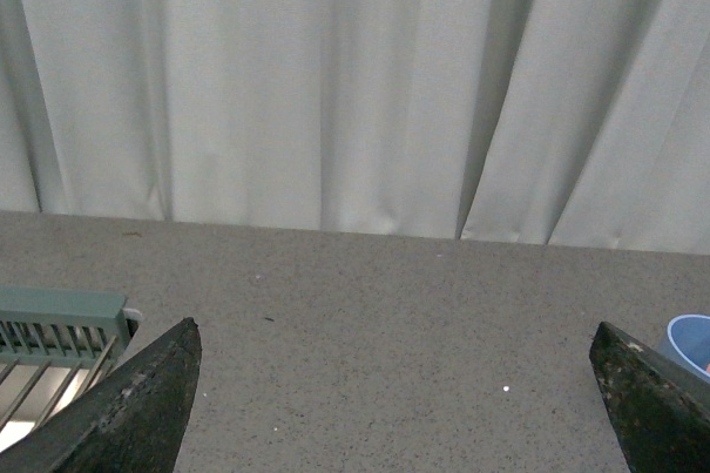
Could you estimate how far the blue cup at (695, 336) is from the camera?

approximately 15.3 in

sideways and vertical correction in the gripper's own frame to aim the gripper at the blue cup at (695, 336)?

right: 11.1 in, down: 7.4 in

